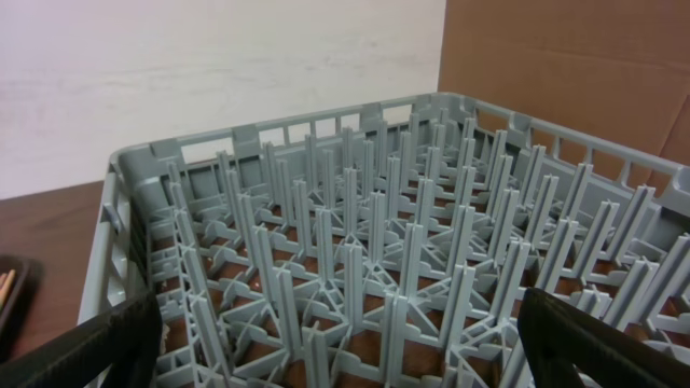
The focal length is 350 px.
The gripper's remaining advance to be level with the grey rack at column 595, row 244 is 204 mm.
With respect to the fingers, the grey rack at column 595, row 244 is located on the right.
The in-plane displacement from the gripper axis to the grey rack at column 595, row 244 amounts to 235 mm right and 106 mm down.
